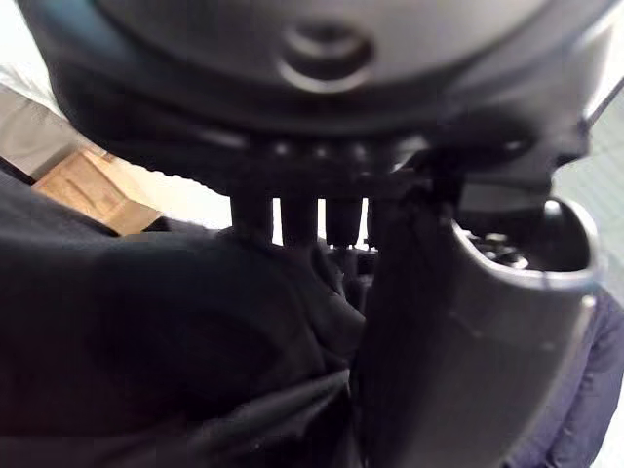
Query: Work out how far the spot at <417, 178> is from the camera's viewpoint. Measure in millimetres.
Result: 62
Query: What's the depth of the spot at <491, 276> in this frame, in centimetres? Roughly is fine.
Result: 4
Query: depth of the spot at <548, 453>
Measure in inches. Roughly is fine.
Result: 28
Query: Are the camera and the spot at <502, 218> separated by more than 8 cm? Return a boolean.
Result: false
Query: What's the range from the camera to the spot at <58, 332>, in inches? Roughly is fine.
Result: 3
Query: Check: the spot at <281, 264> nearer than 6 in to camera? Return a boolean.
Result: true
